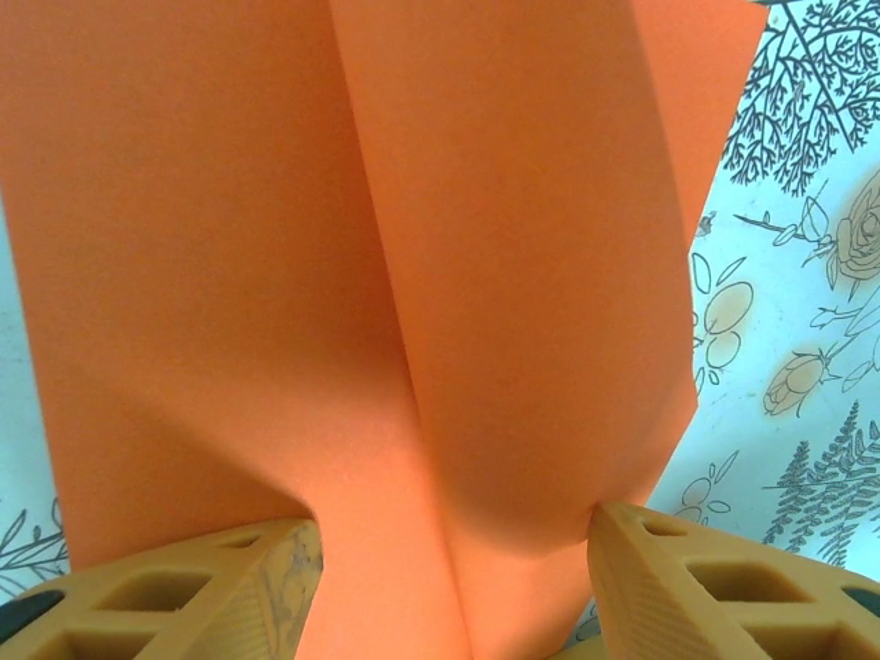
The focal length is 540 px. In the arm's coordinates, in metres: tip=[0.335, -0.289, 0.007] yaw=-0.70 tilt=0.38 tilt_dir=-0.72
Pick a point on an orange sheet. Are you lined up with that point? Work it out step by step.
Orange sheet: at (349, 253)
Going straight down, the gripper lands at: (431, 506)
Error right in the image ~ -0.011 m
Error up in the image ~ 0.050 m
Image right, in the arm's axes = (cos(yaw), sin(yaw)) = (cos(-0.70), sin(-0.70)) = (0.765, -0.644)
Image up, in the arm's axes = (-sin(yaw), cos(yaw)) = (0.644, 0.765)
Move = error right * image right + error up * image up = -0.011 * (0.765, -0.644) + 0.050 * (0.644, 0.765) = (0.024, 0.045) m
New position = tip + move = (0.335, -0.289) + (0.024, 0.045) = (0.359, -0.244) m
Length of the move = sqrt(0.024**2 + 0.045**2) = 0.051 m
Lined up (within 0.02 m)? 0.051 >= 0.02, so no
